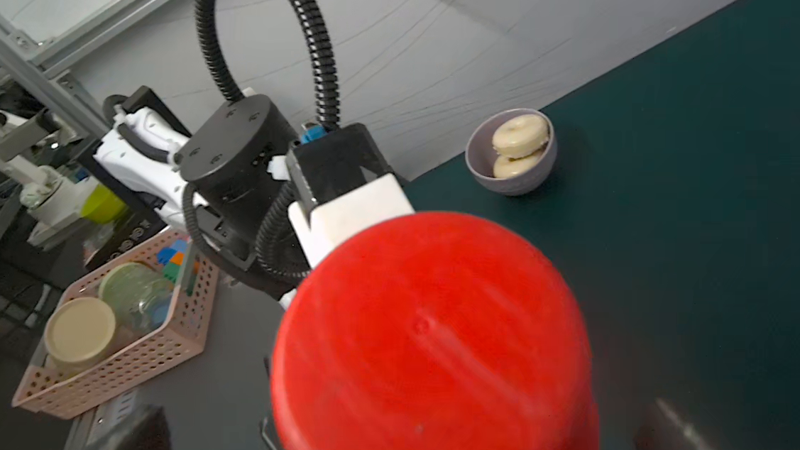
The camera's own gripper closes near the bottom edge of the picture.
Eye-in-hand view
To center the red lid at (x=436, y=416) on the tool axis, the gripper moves 0.6cm to the right and 1.1cm up.
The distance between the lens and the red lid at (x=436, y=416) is 8.5cm.
